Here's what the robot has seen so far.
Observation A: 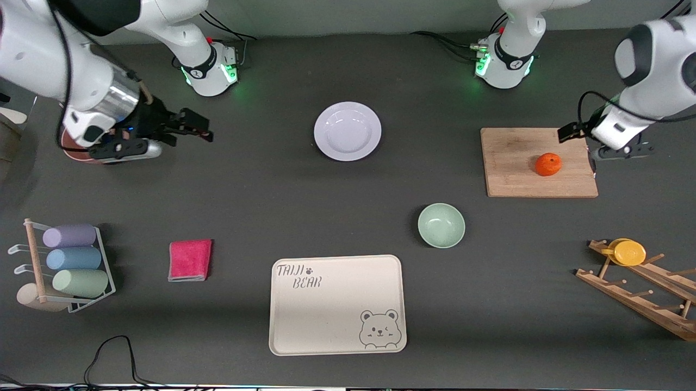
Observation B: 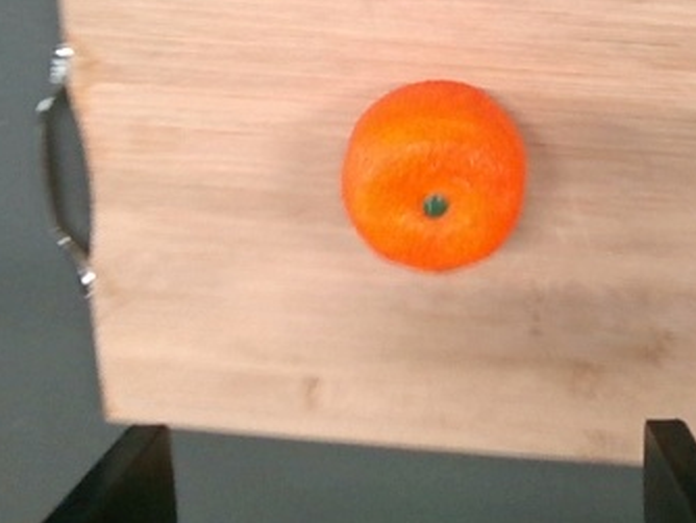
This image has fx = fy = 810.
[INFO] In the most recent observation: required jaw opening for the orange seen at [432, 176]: 65 mm
